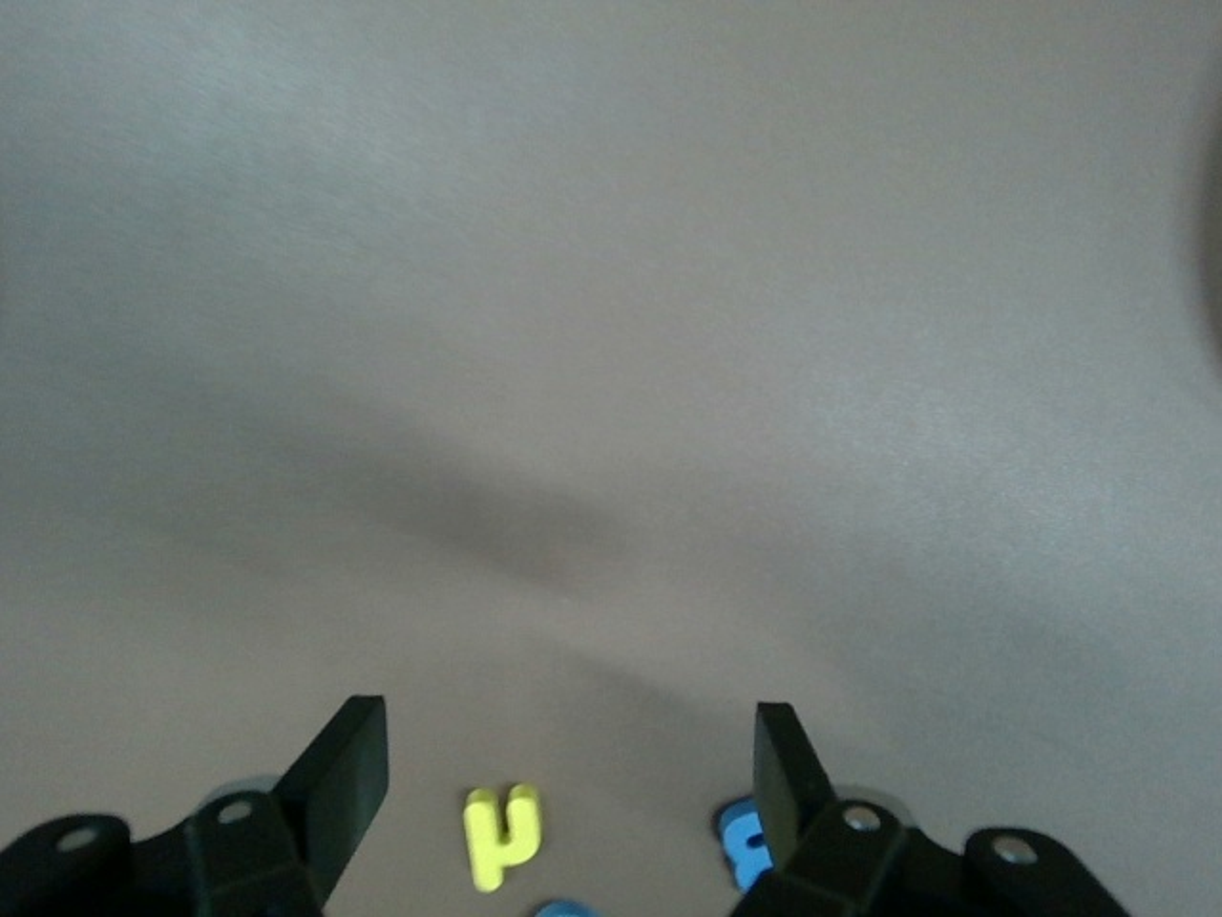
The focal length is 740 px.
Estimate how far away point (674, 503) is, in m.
0.236
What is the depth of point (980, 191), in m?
0.221
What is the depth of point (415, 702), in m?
0.246
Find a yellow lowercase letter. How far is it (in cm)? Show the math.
Location: (501, 835)
Endpoints: (466, 843), (543, 831)
Size in pixels = √((543 − 466)² + (843 − 831)²) = 78 px
Physical size ≈ 2.6 cm
Distance from the camera = focal length × physical size ÷ size in pixels = 740 × 2.6 ÷ 78 = 24.7 cm
